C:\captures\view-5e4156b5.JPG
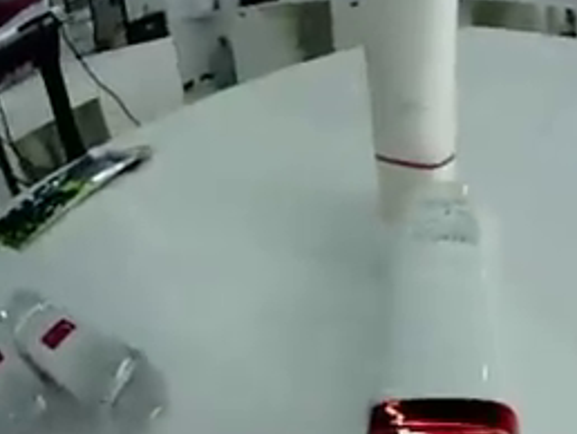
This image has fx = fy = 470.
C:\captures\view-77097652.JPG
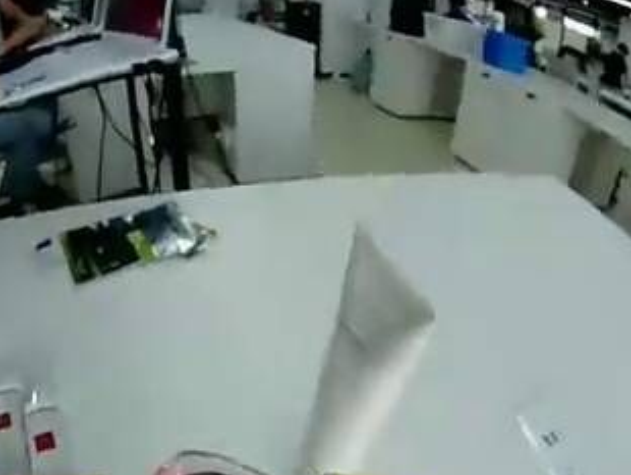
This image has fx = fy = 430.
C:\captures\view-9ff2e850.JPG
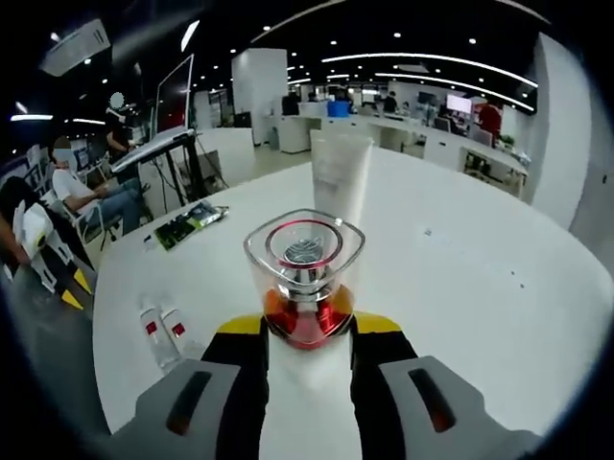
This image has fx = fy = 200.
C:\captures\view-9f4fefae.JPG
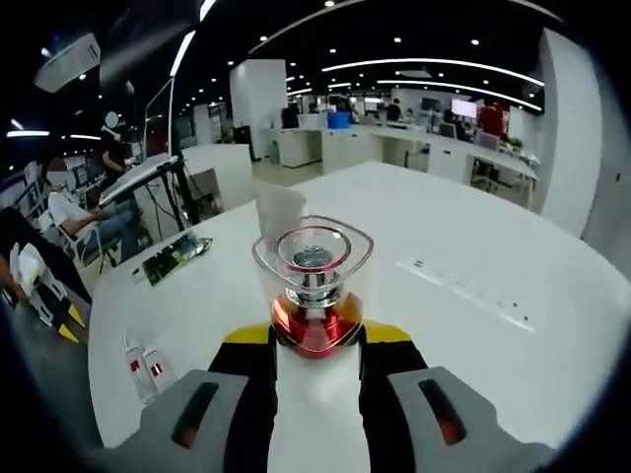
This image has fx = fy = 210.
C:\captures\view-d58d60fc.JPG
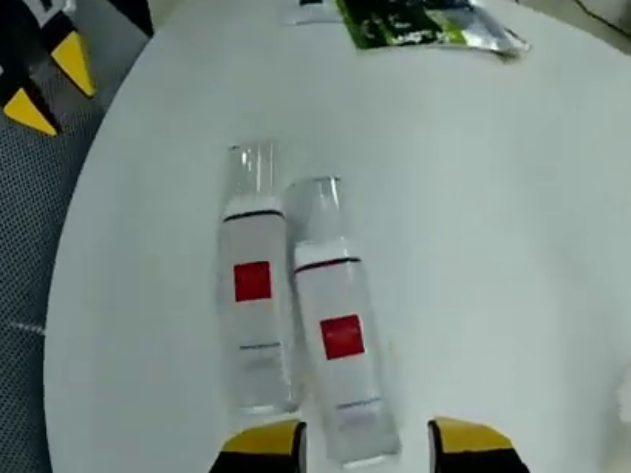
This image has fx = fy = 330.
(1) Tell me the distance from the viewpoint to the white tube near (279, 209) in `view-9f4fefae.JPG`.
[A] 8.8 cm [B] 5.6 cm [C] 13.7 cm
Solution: C
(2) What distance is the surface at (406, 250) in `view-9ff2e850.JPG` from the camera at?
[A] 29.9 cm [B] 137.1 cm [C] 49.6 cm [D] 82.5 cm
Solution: A
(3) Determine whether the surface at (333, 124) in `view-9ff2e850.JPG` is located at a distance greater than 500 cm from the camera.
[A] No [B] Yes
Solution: A
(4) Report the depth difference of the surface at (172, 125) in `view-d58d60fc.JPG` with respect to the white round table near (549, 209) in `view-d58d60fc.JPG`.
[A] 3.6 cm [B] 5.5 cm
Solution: A
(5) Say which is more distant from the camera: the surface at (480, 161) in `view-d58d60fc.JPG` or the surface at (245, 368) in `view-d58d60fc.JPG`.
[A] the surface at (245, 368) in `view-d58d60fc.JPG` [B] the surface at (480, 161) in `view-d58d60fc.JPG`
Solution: B
